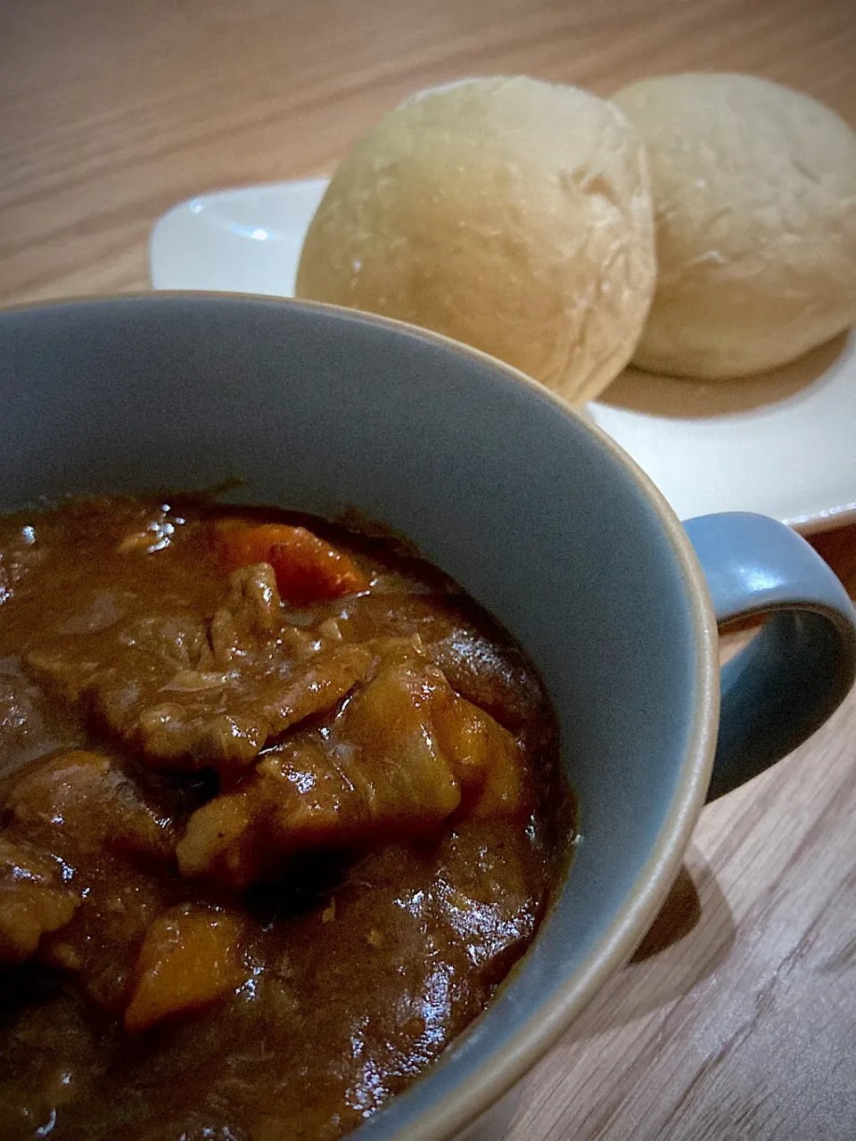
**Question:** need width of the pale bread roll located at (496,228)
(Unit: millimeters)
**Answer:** 69 millimeters

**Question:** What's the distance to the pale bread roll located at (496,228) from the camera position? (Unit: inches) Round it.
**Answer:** 12 inches

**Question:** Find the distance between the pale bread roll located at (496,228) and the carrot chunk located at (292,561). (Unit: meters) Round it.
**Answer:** 0.10 meters

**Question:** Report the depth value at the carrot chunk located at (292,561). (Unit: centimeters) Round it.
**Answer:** 23 centimeters

